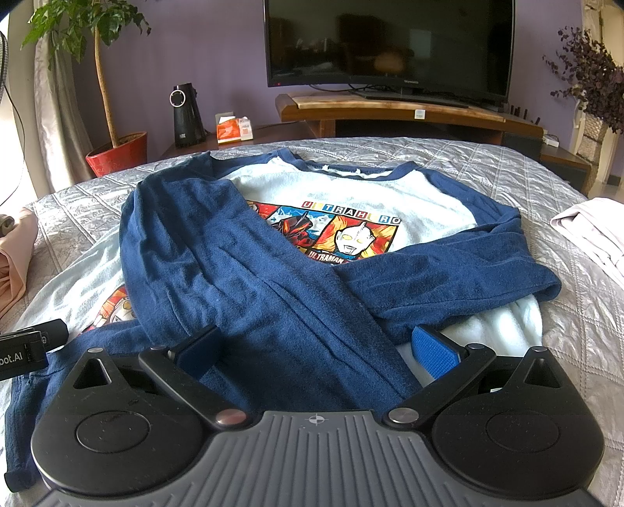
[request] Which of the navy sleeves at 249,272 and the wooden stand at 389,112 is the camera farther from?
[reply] wooden stand
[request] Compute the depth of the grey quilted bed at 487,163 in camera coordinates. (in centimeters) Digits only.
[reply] 34.5
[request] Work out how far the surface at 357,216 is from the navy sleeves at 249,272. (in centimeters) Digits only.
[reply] 10.3
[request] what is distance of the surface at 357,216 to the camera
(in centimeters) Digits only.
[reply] 20.8
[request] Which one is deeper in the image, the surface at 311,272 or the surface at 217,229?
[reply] surface at 217,229
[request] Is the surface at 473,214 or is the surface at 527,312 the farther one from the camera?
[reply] surface at 473,214
